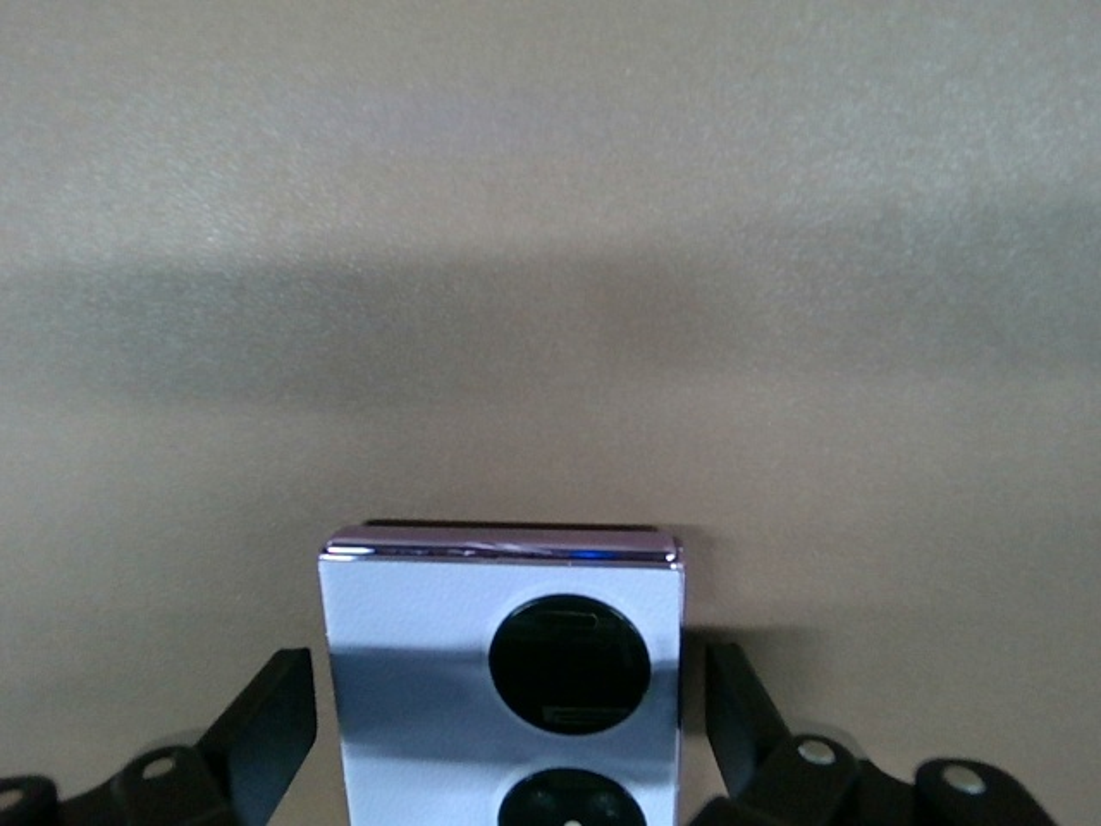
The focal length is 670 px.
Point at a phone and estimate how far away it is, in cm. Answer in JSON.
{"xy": [506, 653], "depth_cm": 13.2}
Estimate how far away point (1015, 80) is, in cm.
11.4
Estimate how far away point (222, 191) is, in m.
0.133
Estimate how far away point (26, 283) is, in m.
0.141
